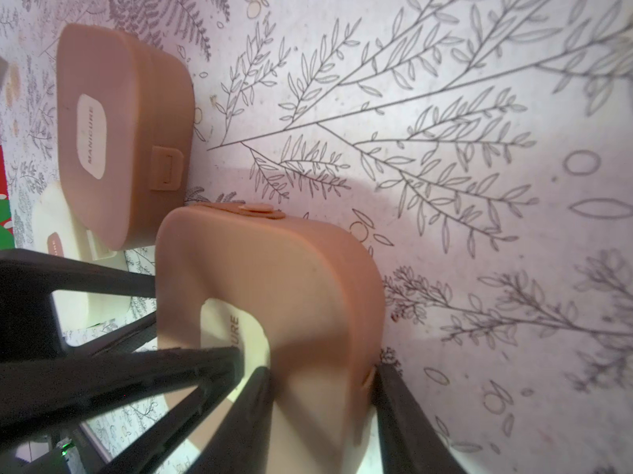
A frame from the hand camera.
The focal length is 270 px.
Aligning the fingers with the brown case at (123, 86), as seen in the wrist camera, takes a vertical move of 9 centimetres up.
The brown case at (123, 86) lies to the gripper's left.
Along the tool axis, the brown case at (123, 86) sits beyond the tool tip by 8 centimetres.
